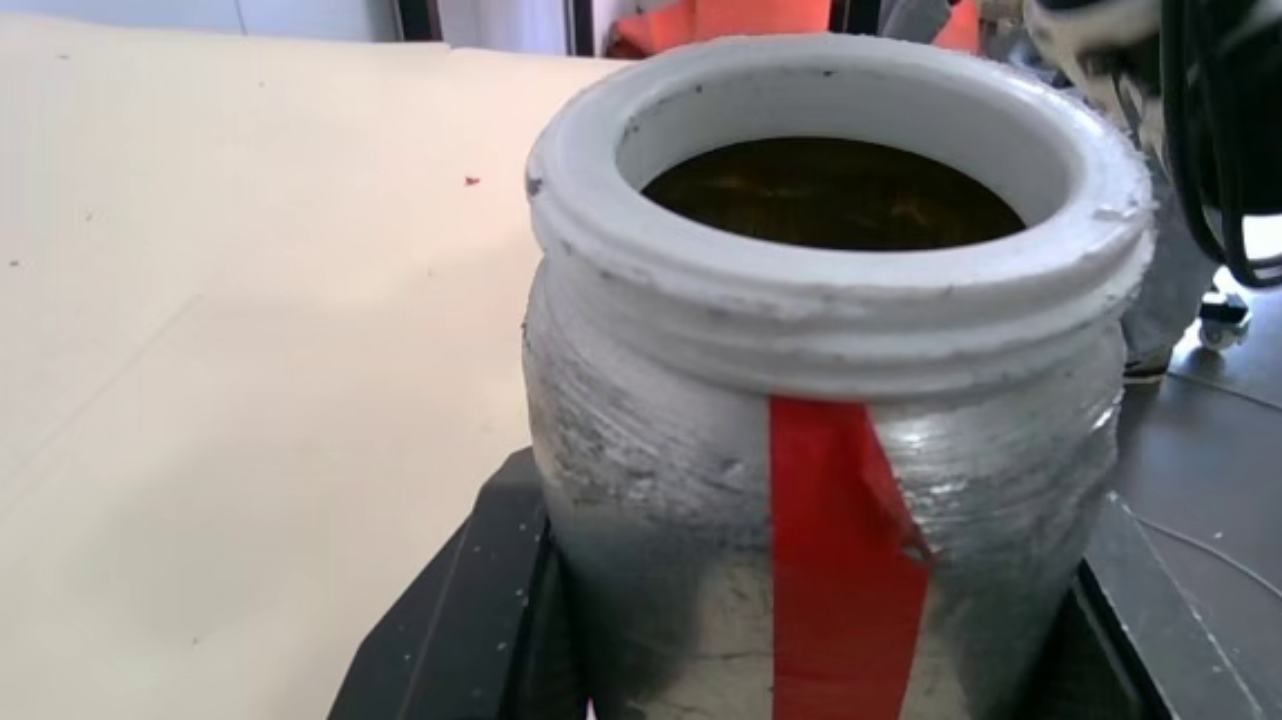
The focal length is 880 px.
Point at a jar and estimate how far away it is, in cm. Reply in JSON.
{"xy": [826, 462], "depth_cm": 5.5}
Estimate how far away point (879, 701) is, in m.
0.064
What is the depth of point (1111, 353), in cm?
6.1
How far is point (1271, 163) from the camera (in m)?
0.255
